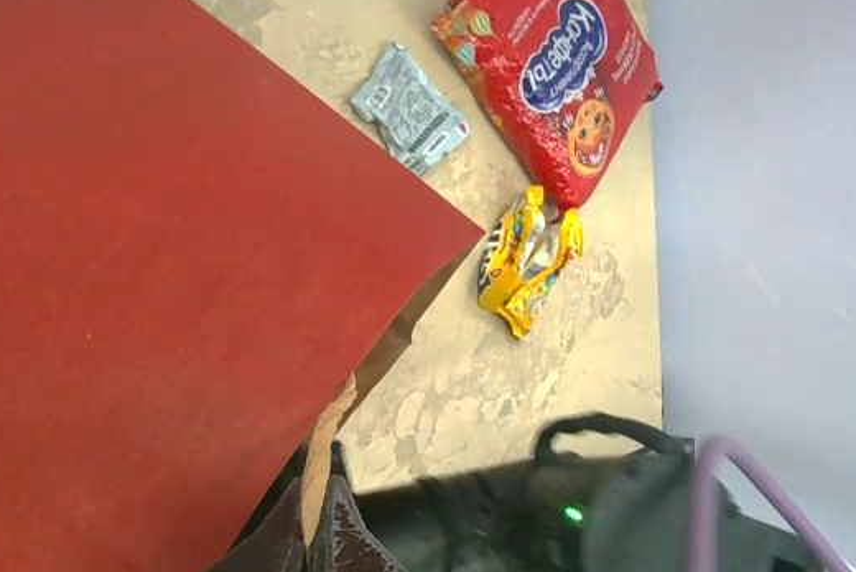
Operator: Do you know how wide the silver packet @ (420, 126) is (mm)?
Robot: about 87 mm
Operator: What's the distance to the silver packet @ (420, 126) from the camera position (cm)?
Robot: about 52 cm
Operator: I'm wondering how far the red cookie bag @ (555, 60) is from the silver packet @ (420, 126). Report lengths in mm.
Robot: about 140 mm
